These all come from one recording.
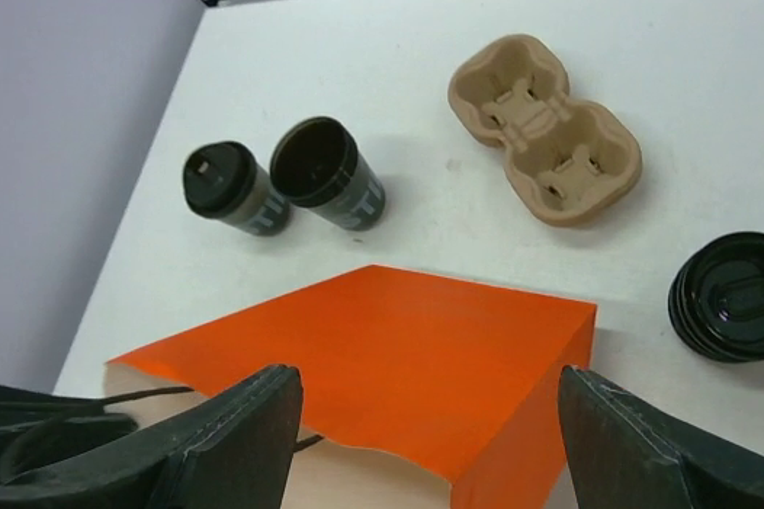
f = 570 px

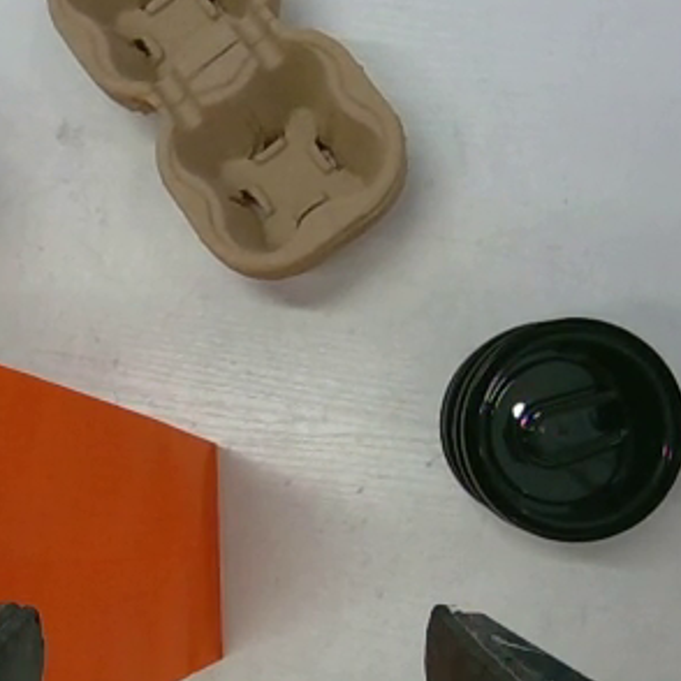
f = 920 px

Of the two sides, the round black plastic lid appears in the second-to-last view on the left.
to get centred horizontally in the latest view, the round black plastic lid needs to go left.
